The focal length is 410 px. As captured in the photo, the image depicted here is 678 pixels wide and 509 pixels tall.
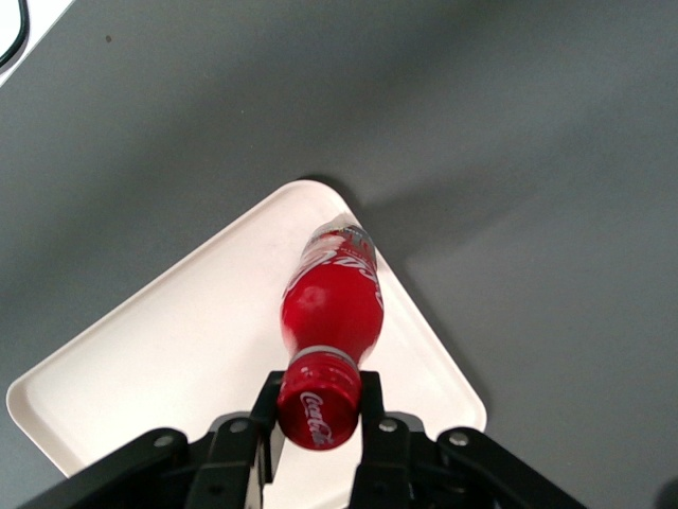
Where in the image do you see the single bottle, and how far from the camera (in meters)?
(331, 302), 0.167 meters

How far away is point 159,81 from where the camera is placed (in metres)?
0.293

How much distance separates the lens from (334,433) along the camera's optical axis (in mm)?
121

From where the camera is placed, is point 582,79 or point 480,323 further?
point 480,323

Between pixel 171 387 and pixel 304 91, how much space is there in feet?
0.892

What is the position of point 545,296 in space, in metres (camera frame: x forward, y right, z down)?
(0.312, 0.154, 0.032)

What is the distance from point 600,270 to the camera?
0.304 meters

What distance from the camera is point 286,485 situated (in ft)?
1.232

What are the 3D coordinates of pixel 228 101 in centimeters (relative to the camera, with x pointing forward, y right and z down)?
(29.3, -8.3, -11.1)

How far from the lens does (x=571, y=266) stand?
0.999 feet

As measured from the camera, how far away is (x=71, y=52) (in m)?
0.292

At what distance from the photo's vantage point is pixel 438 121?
0.936 feet

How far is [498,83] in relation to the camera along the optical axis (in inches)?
10.88

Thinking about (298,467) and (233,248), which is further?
(298,467)

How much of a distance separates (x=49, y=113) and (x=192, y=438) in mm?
293

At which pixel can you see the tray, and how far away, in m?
(180, 350), 0.346 m

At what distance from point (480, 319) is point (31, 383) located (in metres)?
0.400

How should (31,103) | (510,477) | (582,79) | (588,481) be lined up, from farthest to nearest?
1. (588,481)
2. (31,103)
3. (582,79)
4. (510,477)

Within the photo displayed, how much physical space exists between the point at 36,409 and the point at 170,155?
27.7 centimetres
